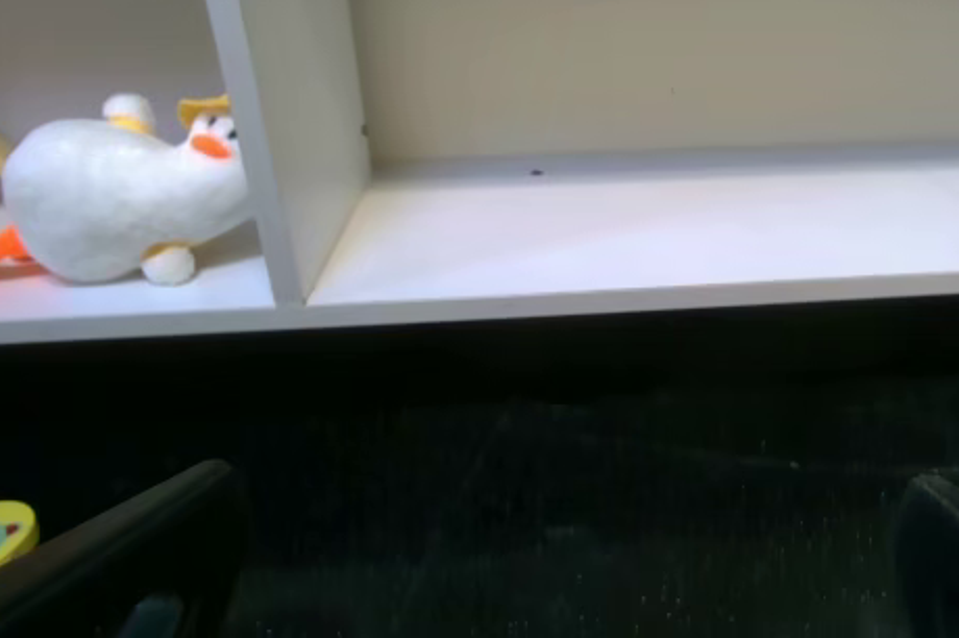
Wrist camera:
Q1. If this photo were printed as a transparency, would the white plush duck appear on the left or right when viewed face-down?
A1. right

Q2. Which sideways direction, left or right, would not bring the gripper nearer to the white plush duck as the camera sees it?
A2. right

